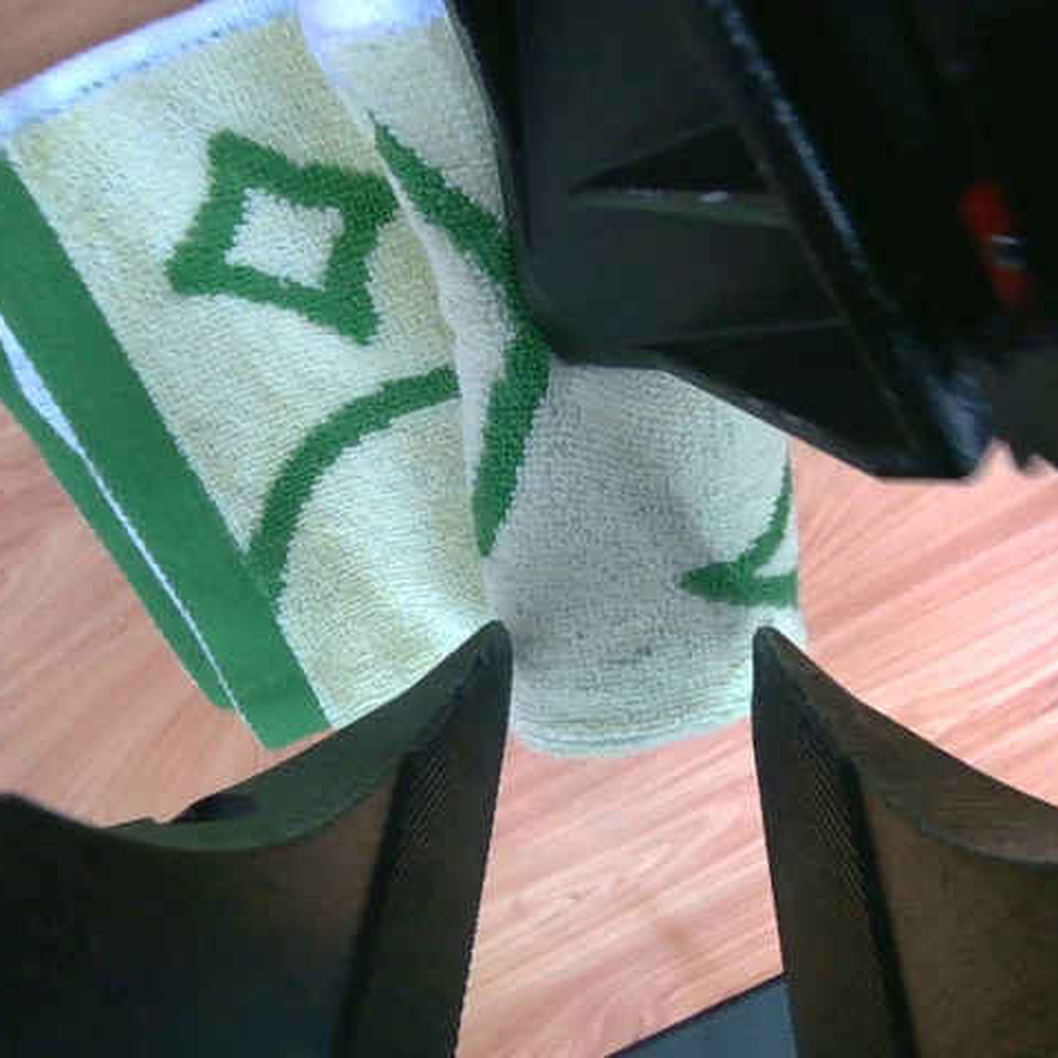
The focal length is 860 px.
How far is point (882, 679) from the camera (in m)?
0.236
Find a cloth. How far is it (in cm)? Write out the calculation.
Location: (212, 252)
Edges: (104, 46), (630, 748)
Apparent span = √((630 − 104)² + (748 − 46)²) = 877 px
True span ≈ 14.3 cm
Depth = focal length × true span / apparent span = 860 × 14.3 / 877 = 14.0 cm
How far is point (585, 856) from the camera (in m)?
0.257
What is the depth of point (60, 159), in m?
0.139
